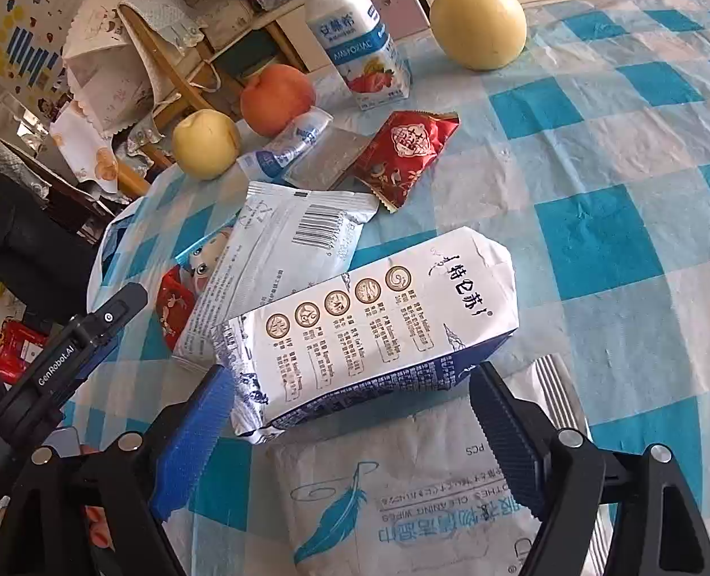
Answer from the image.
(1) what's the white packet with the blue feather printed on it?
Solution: it's a pack of cleaning wipes, going by the printing on it.
(2) So how far away from us is the crumpled white milk carton @ (376, 327) in this picture?
Solution: around 14.7 centimetres
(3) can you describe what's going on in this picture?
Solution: a black gripper with blue pads is reaching over a table with a blue and white checked cloth. on the table are drink cartons, wrapped packets and some round fruit. a wooden chair with cloth draped over it is in the background.
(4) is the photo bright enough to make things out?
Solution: yes, it's lit well enough to see the things on the table clearly, though the picture is a little soft.
